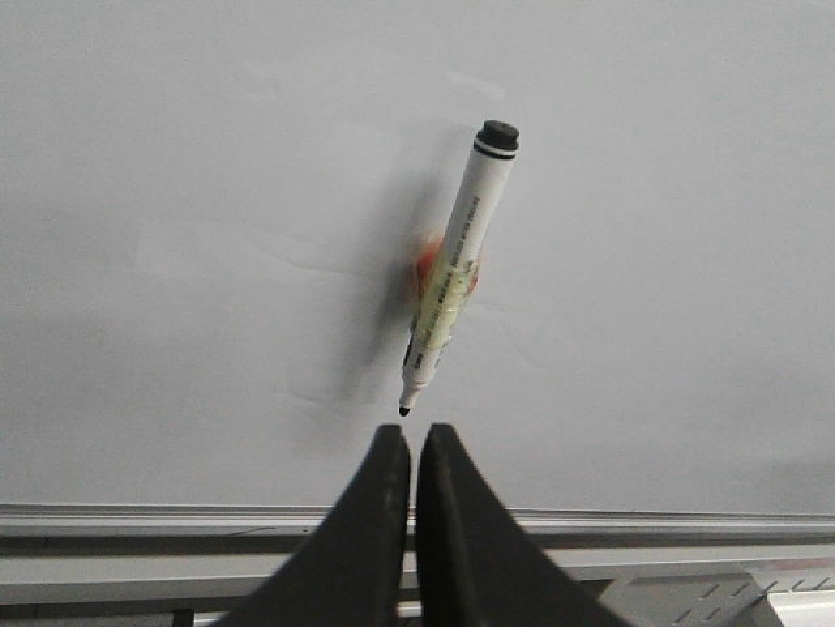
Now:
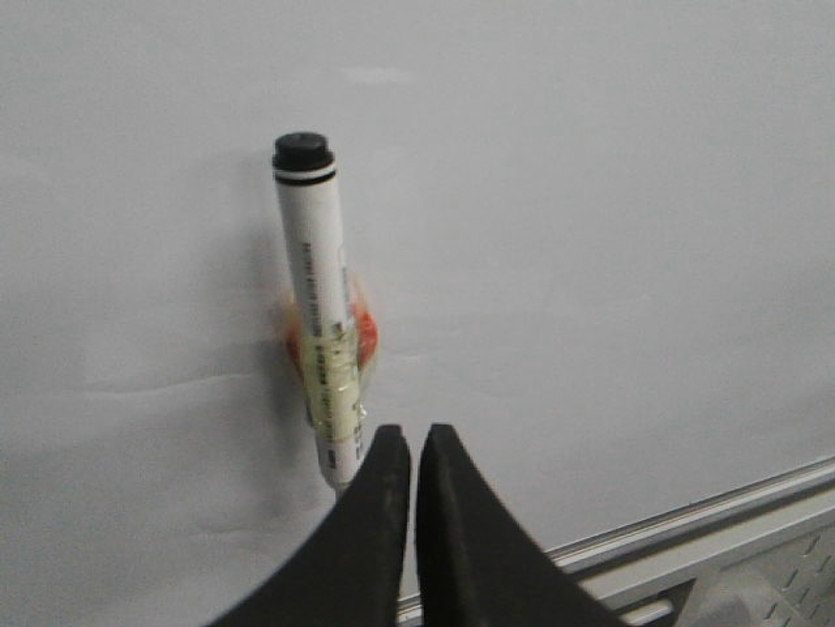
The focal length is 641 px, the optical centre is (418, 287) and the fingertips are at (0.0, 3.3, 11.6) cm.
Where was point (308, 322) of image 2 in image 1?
[451, 254]
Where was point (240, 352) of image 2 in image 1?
[380, 263]
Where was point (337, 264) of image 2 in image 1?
[487, 220]
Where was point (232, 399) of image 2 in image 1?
[359, 295]
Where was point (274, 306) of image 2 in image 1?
[415, 238]
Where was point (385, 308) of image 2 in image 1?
[487, 268]
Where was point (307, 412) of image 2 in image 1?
[412, 321]
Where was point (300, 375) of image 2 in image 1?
[420, 293]
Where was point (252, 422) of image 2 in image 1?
[363, 318]
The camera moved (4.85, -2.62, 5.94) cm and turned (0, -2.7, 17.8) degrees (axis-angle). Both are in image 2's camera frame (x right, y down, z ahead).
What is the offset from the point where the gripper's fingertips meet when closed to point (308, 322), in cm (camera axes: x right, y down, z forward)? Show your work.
Same point in image 1: (451, 254)
Lens distortion: small
With the camera's turn undone = (451, 254) rotated by (0, 2.7, -17.8) degrees = (469, 241)
Disparity in x = 469 - 308 = 161 px
Pixels from centre = 469 - 418 = 51 px
Depth = (focal length × move right - pixels from centre × move ahead) / disparity = (641 × 4.85 - 51 × 5.94) / 161 = (3108.85 - 302.94) / 161 = 2805.91 / 161 = 17.4 cm
Right of the camera = (x - centre x) × depth / focal length = (308 - 418) × 17.4 / 641 = -3.0 cm
Down from the camera = (y - centre y) × depth / focal length = (322 - 287) × 17.4 / 641 = 1.0 cm
From the fingertips = (right, down, depth) - fingertips = (-3.0, 1.0, 17.4) - (0.0, 3.3, 11.6) = (-3.0, -2.3, 5.8) cm
Is that point where the fingertips would close? no
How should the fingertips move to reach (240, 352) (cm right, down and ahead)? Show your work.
Same point in image 1: (380, 263)
Lens distortion: small
With the camera's turn undone = (380, 263) rotated by (0, 2.7, -17.8) degrees = (404, 271)
Disparity in x = 404 - 240 = 164 px
Pixels from centre = 404 - 418 = -14 px
Depth = (focal length × move right - pixels from centre × move ahead) / disparity = (641 × 4.85 - (-14) × 5.94) / 164 = (3108.85 - (-83.16)) / 164 = 3192.01 / 164 = 19.5 cm
Right of the camera = (x - centre x) × depth / focal length = (240 - 418) × 19.5 / 641 = -5.4 cm
Down from the camera = (y - centre y) × depth / focal length = (352 - 287) × 19.5 / 641 = 2.0 cm
From the fingertips = (right, down, depth) - fingertips = (-5.4, 2.0, 19.5) - (0.0, 3.3, 11.6) = (-5.4, -1.3, 7.9) cm
Is that point where the fingertips would close? no
